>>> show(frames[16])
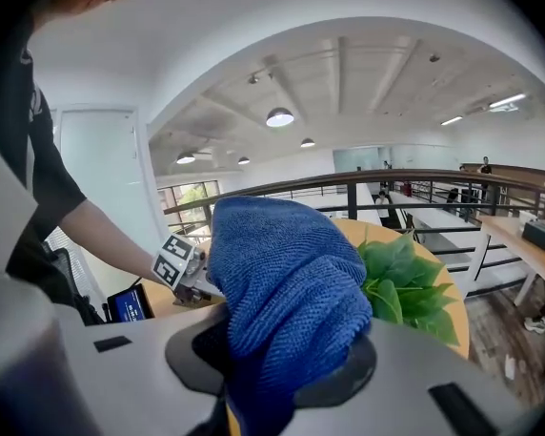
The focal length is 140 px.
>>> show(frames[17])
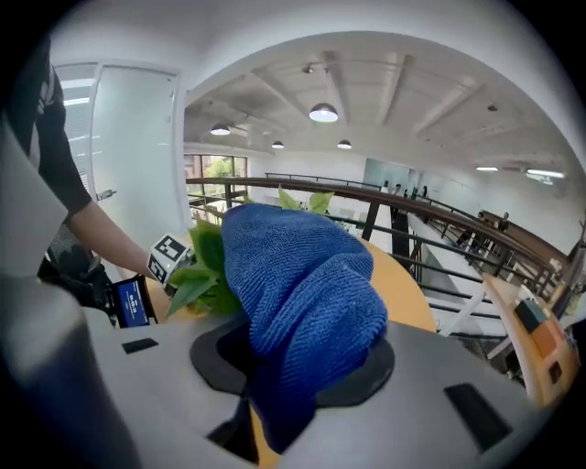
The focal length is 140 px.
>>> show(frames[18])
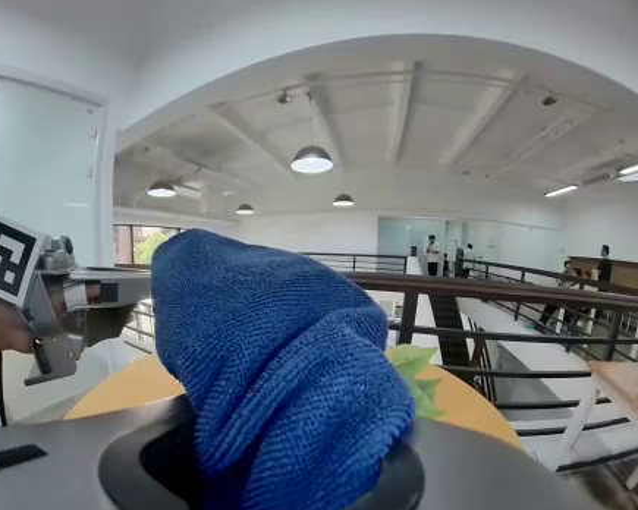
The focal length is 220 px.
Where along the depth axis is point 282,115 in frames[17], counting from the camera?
413cm

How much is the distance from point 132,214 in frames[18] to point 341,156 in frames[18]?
514cm

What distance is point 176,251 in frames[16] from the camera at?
25cm

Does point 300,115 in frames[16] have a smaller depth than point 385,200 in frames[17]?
no

